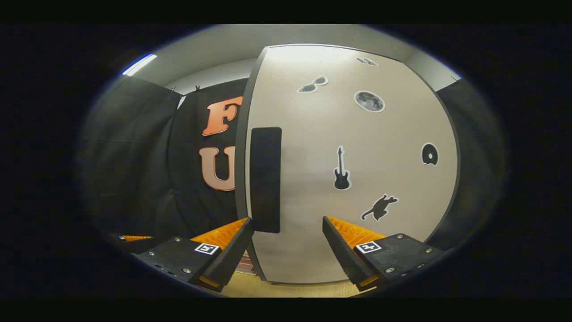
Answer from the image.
Depth of the point at (214, 95) from the viewer? Measure in cm. Just the number.
Answer:
69.4
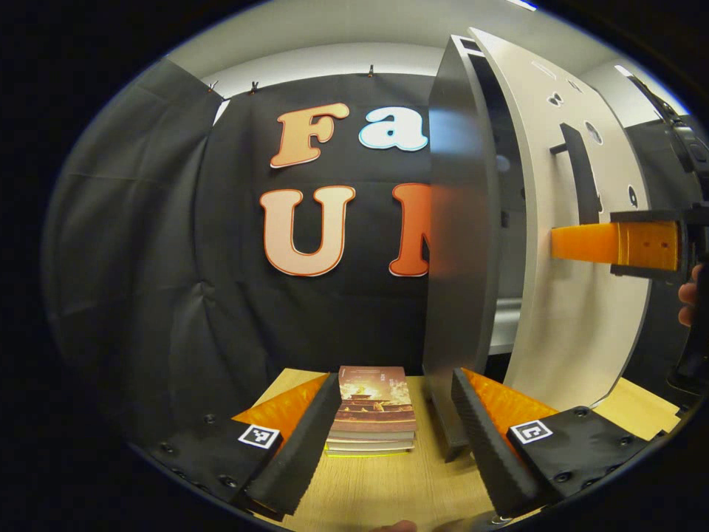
Depth of the point at (310, 337) from the viewer? Measure in cm. Just the number.
Answer:
75.8
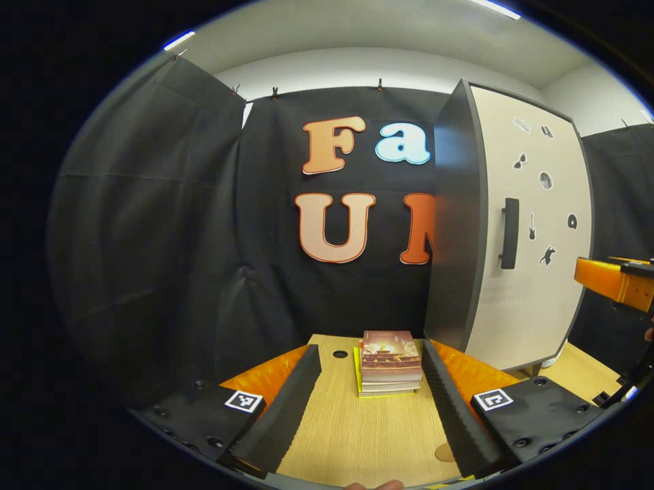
Depth of the cabinet @ (534, 224) from the viewer? Measure in cm. Just the number.
Answer:
28.6
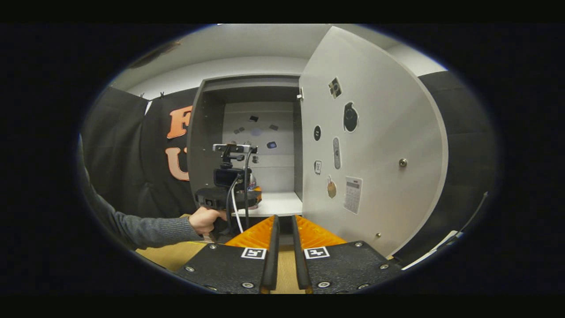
Depth of the point at (308, 236) from the viewer? Measure in cm. Just the number.
Answer:
9.9
